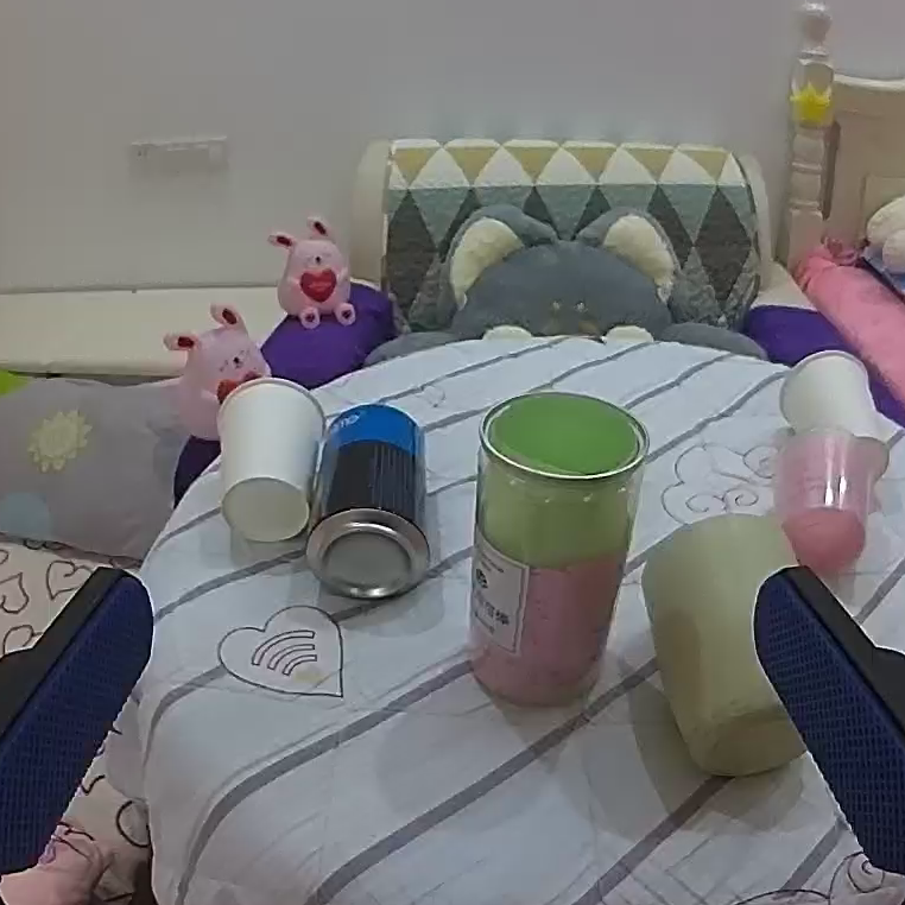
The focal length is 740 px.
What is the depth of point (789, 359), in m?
0.974
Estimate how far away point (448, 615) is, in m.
0.369
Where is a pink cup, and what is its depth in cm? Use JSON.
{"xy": [830, 473], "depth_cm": 37.1}
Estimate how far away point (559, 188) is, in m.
1.241
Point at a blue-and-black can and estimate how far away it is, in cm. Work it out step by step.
Location: (368, 548)
Endpoints: (315, 501), (424, 501)
Span in the image = 424 - 315 = 109 px
True span ≈ 5.8 cm
Distance = focal length * true span / span in the image = 740 * 5.8 / 109 = 39.4 cm
